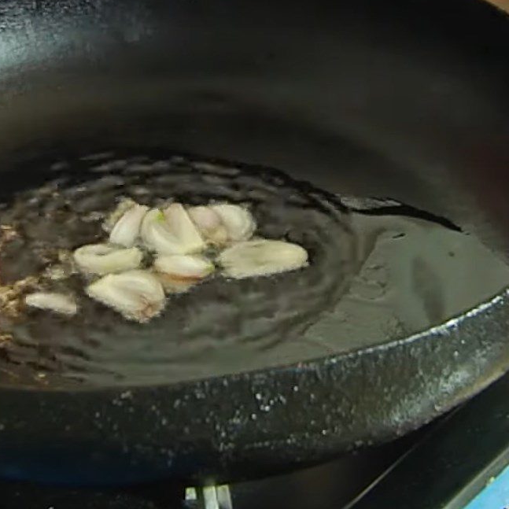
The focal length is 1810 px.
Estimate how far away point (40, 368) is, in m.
0.61
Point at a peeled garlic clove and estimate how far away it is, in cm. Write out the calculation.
Position in the image: (262, 258)
Opposite edges: (219, 262), (307, 254)
Apparent size = √((307 - 219)² + (262 - 254)²) = 88 px
True size ≈ 3.2 cm
Distance from the camera = focal length × true size / apparent size = 1810 × 3.2 / 88 = 65.8 cm
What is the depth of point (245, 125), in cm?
72.7
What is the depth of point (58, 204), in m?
0.69
